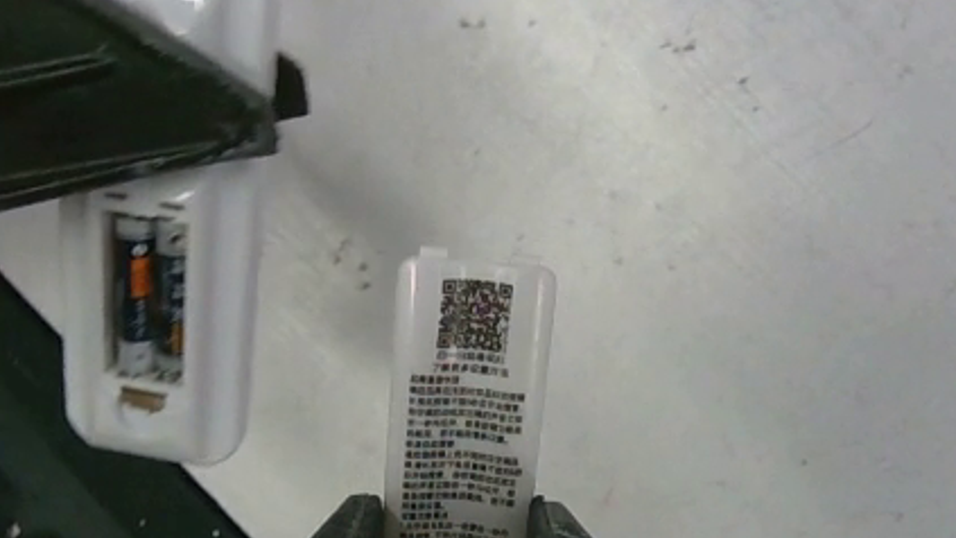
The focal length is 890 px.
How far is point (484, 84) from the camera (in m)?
0.34
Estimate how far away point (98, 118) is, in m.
0.19
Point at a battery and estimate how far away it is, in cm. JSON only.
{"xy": [129, 229], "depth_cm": 21.0}
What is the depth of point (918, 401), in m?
0.34
